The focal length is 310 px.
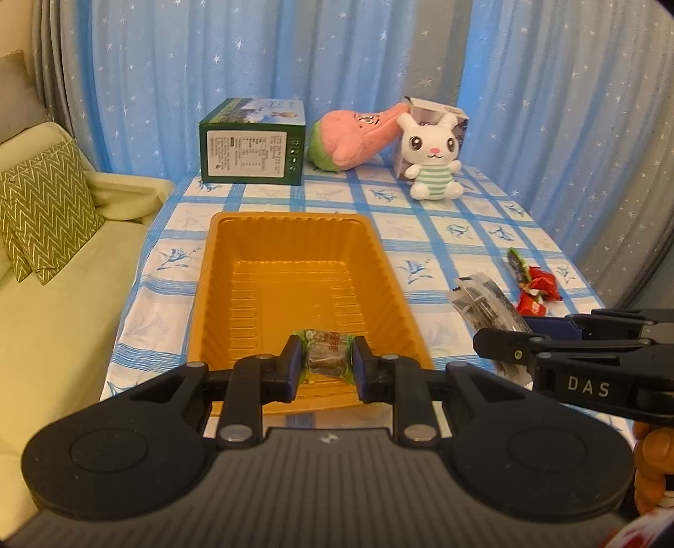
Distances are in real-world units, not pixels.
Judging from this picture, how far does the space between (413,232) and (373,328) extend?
0.807 ft

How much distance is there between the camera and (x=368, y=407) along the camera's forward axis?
293 mm

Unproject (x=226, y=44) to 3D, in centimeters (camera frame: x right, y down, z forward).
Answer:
(-29.8, -65.1, 71.9)

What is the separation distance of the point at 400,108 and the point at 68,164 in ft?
3.55

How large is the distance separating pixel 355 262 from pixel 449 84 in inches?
25.31

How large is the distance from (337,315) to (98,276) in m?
0.84

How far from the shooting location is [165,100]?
88.2cm

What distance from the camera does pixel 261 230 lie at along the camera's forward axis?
0.41m

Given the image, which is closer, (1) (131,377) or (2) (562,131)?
(1) (131,377)

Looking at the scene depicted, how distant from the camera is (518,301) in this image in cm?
40.8

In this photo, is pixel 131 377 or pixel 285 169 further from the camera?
pixel 285 169

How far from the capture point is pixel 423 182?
608 mm

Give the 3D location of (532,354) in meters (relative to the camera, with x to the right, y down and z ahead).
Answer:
(0.105, 0.045, 0.133)

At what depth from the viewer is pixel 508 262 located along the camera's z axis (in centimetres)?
51.3

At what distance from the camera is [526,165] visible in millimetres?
826

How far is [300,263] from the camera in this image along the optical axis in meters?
0.44

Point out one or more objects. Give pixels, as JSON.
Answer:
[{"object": "green-wrapped candy", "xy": [328, 351]}]

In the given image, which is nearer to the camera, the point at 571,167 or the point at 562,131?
the point at 562,131
